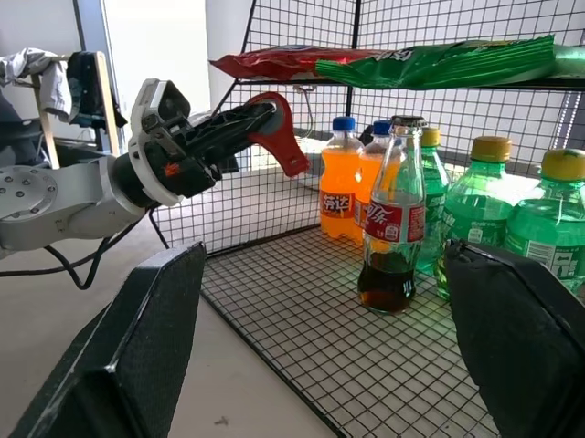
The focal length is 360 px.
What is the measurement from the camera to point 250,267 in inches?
16.29

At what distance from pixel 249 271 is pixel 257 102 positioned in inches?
7.50

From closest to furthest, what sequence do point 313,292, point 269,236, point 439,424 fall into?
point 439,424 < point 313,292 < point 269,236

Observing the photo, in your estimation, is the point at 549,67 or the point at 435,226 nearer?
the point at 549,67

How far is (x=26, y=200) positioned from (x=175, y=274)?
0.253m

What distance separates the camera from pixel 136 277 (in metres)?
0.073

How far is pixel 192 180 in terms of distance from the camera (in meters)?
0.295

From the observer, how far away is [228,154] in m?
0.300

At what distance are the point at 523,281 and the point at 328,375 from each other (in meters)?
0.221

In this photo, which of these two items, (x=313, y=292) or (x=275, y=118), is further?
(x=313, y=292)

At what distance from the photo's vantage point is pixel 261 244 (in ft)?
1.551

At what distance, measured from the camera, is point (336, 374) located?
265 millimetres

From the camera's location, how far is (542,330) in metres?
0.063

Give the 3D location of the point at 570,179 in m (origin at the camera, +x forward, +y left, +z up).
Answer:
(0.257, -0.202, 0.027)

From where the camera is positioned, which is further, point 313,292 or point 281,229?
point 281,229

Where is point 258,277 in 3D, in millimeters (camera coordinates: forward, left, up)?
(392, 33, -65)

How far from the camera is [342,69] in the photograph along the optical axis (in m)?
0.229

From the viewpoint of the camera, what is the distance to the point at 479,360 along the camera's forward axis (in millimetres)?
80

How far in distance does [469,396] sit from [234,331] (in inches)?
7.31

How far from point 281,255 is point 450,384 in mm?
234

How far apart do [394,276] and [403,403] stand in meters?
0.109

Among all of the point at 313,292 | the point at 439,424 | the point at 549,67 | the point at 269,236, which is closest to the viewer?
the point at 549,67

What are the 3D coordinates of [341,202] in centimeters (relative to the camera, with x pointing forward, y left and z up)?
(46.3, -6.7, 2.0)
